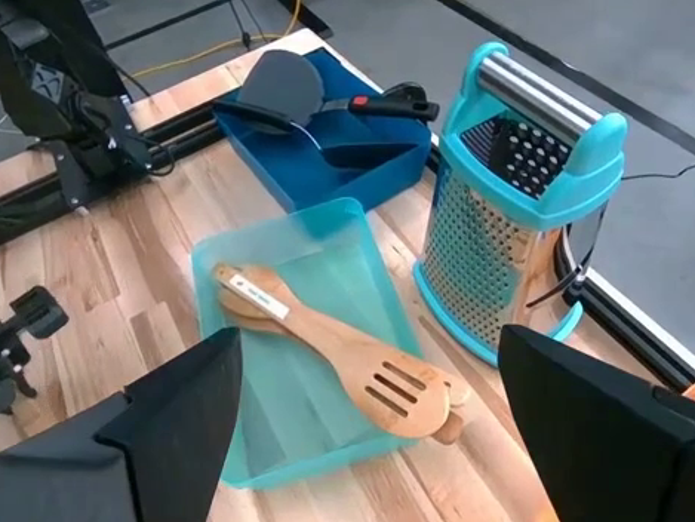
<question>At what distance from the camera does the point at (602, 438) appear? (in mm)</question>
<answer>73</answer>
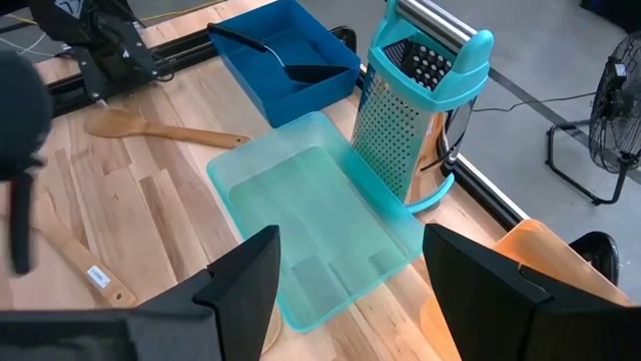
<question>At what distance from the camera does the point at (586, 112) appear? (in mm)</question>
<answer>1746</answer>
